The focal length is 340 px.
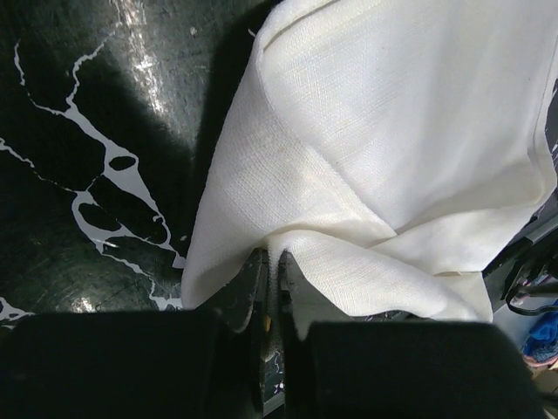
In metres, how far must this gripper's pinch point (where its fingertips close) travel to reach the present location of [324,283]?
0.032

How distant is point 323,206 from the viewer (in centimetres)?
15.3

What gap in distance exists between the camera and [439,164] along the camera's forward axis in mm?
201

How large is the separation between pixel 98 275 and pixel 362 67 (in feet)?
0.415

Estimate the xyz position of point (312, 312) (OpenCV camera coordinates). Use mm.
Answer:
(8, 23, 79)

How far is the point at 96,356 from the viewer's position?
0.031 m

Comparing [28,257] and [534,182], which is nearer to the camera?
[28,257]

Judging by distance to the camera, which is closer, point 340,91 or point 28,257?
point 28,257

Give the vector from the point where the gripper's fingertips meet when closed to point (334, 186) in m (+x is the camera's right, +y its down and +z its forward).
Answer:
(0.026, -0.031, 0.001)

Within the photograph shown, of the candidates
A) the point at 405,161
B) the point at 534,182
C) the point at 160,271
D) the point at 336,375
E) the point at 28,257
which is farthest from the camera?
the point at 534,182

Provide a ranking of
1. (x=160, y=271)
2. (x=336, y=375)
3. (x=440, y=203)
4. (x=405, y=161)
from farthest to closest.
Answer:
(x=440, y=203)
(x=405, y=161)
(x=160, y=271)
(x=336, y=375)

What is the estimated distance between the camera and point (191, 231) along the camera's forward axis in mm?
130

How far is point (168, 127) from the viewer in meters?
0.105

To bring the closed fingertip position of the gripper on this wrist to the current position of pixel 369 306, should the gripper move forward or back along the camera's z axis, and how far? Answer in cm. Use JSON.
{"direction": "forward", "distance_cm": 3.7}

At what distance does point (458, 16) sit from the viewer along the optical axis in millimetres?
151

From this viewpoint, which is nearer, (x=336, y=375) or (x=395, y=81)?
(x=336, y=375)

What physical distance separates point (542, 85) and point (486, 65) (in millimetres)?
74

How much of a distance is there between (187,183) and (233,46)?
0.154ft

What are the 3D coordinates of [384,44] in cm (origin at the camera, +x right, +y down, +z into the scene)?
(4.2, -6.8, 13.6)

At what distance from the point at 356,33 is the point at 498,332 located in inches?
4.84

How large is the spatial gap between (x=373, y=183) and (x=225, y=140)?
3.48 inches

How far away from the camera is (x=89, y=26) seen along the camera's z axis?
0.271 feet

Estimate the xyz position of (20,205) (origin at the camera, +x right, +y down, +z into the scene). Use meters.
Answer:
(-0.072, -0.002, 0.094)

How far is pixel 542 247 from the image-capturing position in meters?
0.422

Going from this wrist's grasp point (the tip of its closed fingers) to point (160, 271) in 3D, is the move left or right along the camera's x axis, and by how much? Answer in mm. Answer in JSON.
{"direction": "left", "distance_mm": 44}

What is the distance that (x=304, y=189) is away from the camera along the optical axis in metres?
0.141

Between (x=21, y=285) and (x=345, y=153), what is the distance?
5.13 inches
